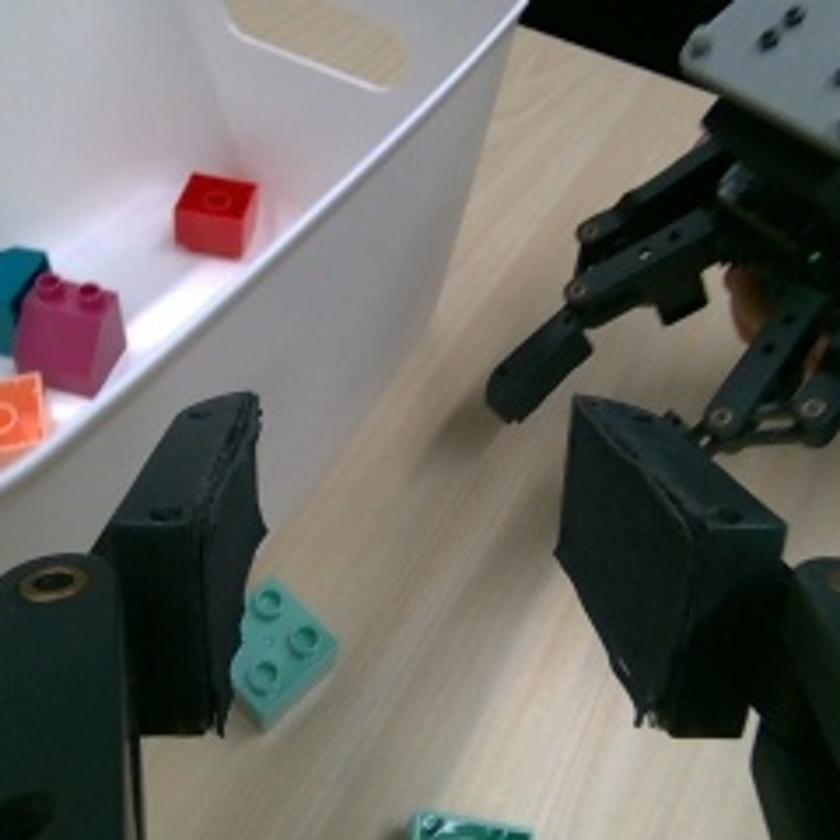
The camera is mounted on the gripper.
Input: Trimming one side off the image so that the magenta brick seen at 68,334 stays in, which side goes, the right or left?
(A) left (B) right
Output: B
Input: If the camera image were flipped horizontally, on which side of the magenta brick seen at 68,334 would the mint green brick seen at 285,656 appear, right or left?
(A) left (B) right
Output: A
